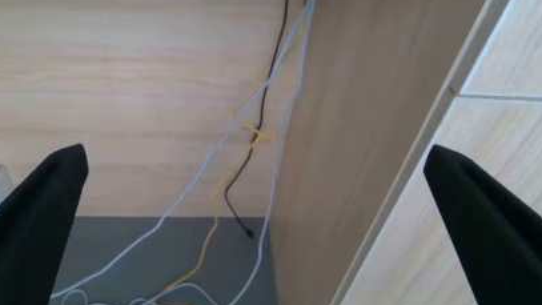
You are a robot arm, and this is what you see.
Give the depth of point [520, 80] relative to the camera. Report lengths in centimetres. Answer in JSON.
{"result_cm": 39.6}
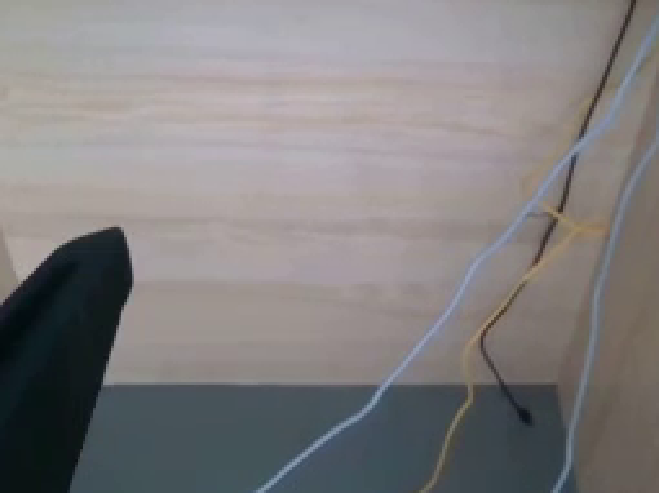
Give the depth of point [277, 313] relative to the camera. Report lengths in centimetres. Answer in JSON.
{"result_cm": 109.1}
